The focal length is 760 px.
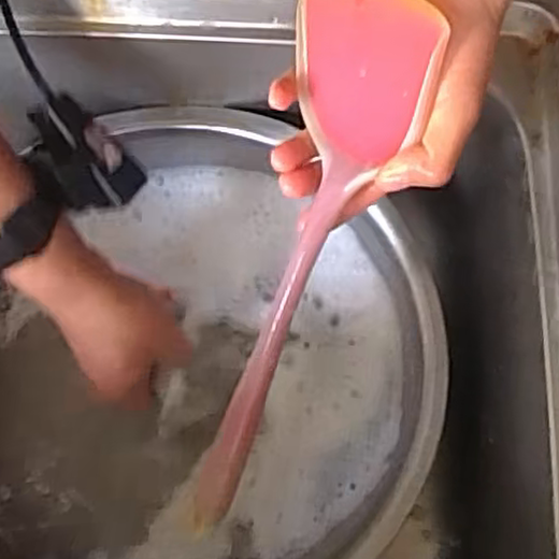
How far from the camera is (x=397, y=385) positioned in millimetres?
519

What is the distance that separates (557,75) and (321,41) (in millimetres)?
140

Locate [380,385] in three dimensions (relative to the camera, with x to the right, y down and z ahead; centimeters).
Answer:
(7.0, 7.3, 52.6)

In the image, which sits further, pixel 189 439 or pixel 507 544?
pixel 189 439

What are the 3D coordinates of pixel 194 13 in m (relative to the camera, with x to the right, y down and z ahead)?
(-0.050, -0.157, 0.441)

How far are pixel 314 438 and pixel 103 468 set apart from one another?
14.7 centimetres

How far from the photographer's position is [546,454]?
39.1cm

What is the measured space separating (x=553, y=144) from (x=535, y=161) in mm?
13

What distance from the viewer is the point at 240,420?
16.59 inches

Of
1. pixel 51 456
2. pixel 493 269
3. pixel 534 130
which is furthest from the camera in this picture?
pixel 51 456

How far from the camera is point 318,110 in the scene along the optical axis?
0.394 m

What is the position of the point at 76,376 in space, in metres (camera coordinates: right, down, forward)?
(-0.145, 0.069, 0.553)

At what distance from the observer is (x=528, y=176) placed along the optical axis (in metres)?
0.424

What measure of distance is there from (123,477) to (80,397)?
0.211 feet

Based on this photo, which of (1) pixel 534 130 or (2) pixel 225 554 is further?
(2) pixel 225 554

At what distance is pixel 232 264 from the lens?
21.68 inches

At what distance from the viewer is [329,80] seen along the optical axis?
38.4 centimetres

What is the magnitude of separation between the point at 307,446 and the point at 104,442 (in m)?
0.143

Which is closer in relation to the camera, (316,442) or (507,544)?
(507,544)

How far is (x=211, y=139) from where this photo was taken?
60.8 centimetres

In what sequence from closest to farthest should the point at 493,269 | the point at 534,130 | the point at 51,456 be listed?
the point at 534,130 < the point at 493,269 < the point at 51,456

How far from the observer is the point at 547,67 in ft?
1.386

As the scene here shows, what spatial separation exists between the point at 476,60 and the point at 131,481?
36.8 centimetres
